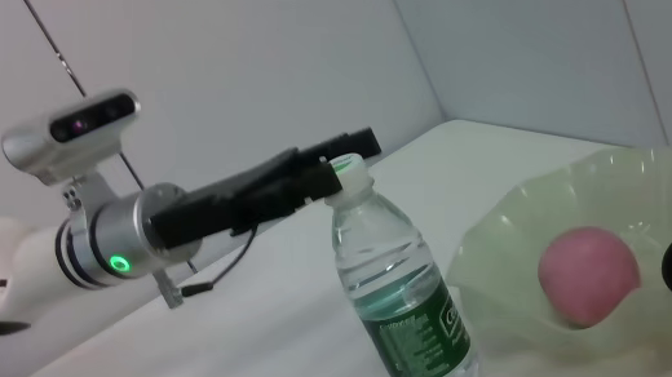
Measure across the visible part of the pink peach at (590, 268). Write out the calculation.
True size ≈ 6.2 cm
Opposite edges: (552, 304), (621, 240)
Size in pixels = √((621 - 552)² + (304 - 240)²) = 94 px
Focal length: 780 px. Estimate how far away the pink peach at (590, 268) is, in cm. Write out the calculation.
Depth = focal length · true size / size in pixels = 780 · 6.2 / 94 = 51.4 cm
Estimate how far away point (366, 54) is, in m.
0.985
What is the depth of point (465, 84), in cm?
95.0
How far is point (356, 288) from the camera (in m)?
0.490
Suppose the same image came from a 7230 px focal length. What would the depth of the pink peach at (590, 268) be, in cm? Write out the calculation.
Depth = focal length · true size / size in pixels = 7230 · 6.2 / 94 = 476.9 cm
